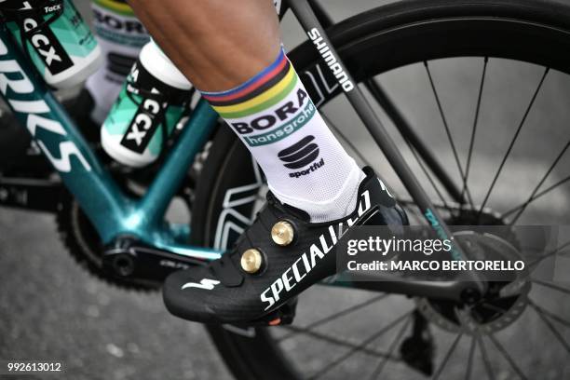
How long is the black cycling shoe in actual size? Use feet. Somewhere around 0.9 ft.
the black cycling shoe, width
Use feet. The black cycling shoe: about 0.4 ft.
the white cycling sock at (291, 142) broader than 0.5 ft
(yes/no) no
Does the tacx water bottle at (146, 109) fit in 0.5 ft of space side to side? (yes/no) yes
